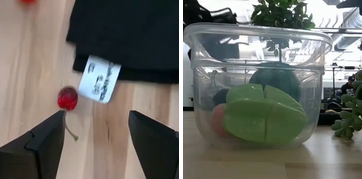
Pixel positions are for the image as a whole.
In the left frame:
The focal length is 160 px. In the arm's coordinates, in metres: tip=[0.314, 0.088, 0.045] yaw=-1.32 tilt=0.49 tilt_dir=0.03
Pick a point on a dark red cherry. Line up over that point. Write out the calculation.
Dark red cherry: at (68, 98)
Going straight down, the gripper lands at: (88, 116)
Offset right in the picture ≈ -0.021 m
Offset up in the picture ≈ 0.017 m
Picture right, in the arm's axes = (cos(yaw), sin(yaw)) = (cos(-1.32), sin(-1.32)) = (0.248, -0.969)
Picture up, in the arm's axes = (-sin(yaw), cos(yaw)) = (0.969, 0.248)
Move = offset right × picture right + offset up × picture up = -0.021 × (0.248, -0.969) + 0.017 × (0.969, 0.248) = (0.011, 0.025) m
New position = tip + move = (0.314, 0.088) + (0.011, 0.025) = (0.325, 0.113) m
Length of the move = √(0.011² + 0.025²) = 0.027 m
Lined up already (within 0.02 m)? 0.027 ≥ 0.02, so no
